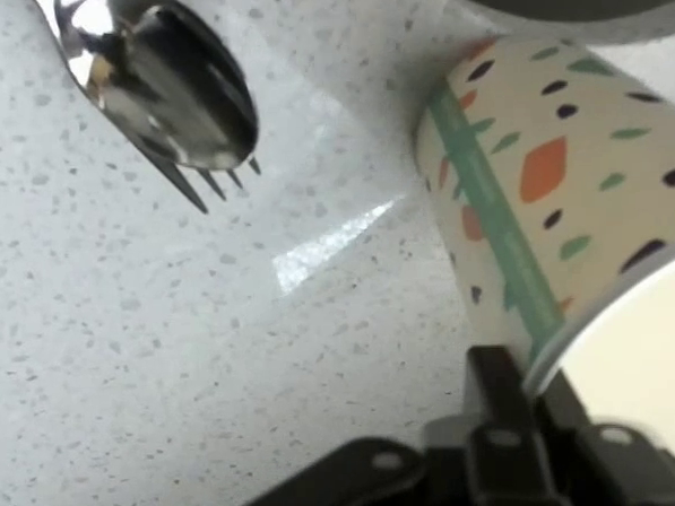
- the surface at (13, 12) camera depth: 19.2 centimetres
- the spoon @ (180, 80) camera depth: 18.6 centimetres
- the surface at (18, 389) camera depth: 25.5 centimetres
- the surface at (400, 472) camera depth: 11.4 centimetres
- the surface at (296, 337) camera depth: 27.4 centimetres
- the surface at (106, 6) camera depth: 18.3 centimetres
